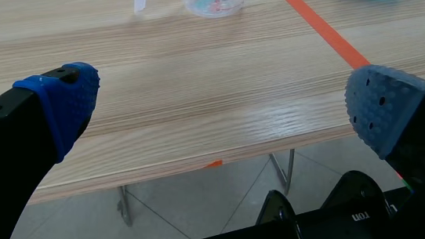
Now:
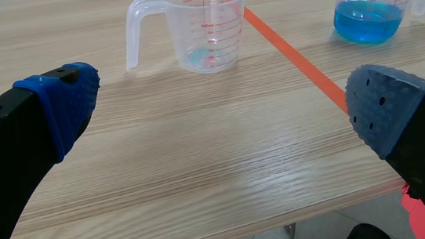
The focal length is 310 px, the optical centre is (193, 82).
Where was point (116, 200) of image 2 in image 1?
[121, 123]
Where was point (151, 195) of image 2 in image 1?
[153, 120]
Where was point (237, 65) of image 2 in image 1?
[243, 12]
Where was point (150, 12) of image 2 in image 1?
out of view
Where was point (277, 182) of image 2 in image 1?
[270, 114]
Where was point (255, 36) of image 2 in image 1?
out of view
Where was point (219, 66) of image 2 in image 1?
[224, 11]
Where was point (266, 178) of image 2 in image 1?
[261, 110]
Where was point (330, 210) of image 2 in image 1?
[317, 140]
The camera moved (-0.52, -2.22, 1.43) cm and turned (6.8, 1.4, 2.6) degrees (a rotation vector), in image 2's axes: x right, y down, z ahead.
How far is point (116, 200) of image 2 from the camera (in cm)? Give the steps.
Same point in image 1: (121, 123)
Lens distortion: small
Corrected for the turn = (121, 123) rotated by (-6.8, -1.4, -2.6) degrees = (114, 165)
Disparity in y = 165 - 200 = -35 px
Pixels from centre = 165 - 82 = 83 px
Depth = (focal length * move down - pixels from centre * move ahead) / disparity = (310 * (-2.22) - 83 * 1.43) / (-35) = (-688.2 - 118.69) / (-35) = -806.89 / (-35) = 23.1 cm
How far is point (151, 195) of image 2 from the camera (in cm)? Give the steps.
Same point in image 1: (153, 120)
Lens distortion: small
Corrected for the turn = (153, 120) rotated by (-6.8, -1.4, -2.6) degrees = (147, 160)
Disparity in y = 160 - 195 = -35 px
Pixels from centre = 160 - 82 = 78 px
Depth = (focal length * move down - pixels from centre * move ahead) / disparity = (310 * (-2.22) - 78 * 1.43) / (-35) = (-688.2 - 111.54) / (-35) = -799.74 / (-35) = 22.8 cm
